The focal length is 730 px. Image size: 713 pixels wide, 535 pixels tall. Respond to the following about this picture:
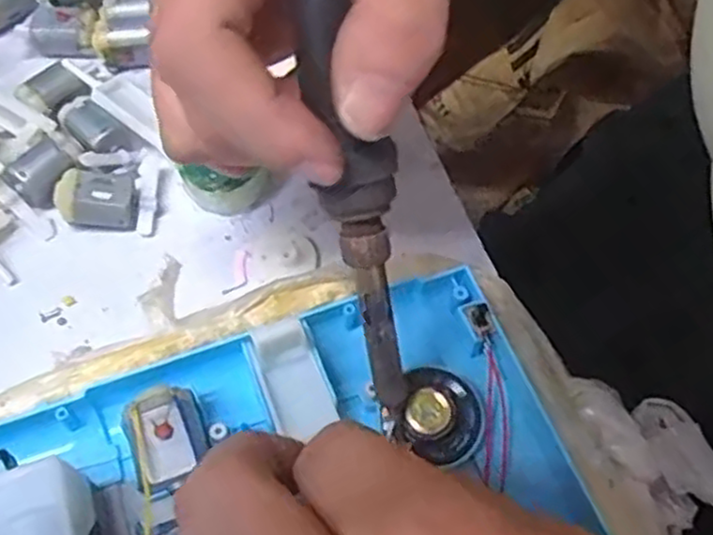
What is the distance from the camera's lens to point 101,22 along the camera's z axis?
0.306 meters

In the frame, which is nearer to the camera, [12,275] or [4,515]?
[4,515]

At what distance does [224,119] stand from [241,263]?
12.1 centimetres

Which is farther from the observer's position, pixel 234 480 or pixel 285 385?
pixel 285 385

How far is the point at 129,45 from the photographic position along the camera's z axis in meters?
0.303

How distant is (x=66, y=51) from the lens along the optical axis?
0.312 metres

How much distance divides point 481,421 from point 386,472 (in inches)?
3.08

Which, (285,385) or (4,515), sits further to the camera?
(285,385)

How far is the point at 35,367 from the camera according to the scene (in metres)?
0.250

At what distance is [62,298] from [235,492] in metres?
0.145

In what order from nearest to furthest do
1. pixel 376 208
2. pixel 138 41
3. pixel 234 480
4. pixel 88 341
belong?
pixel 234 480, pixel 376 208, pixel 88 341, pixel 138 41

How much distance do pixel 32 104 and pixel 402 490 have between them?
0.225m

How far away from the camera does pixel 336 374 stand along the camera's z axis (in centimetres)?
22.1

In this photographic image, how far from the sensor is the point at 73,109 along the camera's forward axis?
0.280 m

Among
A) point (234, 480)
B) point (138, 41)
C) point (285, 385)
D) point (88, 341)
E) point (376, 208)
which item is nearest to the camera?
point (234, 480)

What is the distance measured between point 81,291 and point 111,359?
0.063 meters

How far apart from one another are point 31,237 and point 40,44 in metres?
0.093

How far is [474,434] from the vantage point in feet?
0.685

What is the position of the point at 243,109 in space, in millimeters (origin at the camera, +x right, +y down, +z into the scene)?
(-24, -33, 154)

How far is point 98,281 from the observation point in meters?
0.267

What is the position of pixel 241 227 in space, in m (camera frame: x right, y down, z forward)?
(-0.044, -0.015, 0.280)

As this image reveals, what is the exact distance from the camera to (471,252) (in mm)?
287

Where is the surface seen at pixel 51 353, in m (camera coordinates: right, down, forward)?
(-0.106, 0.030, 0.252)
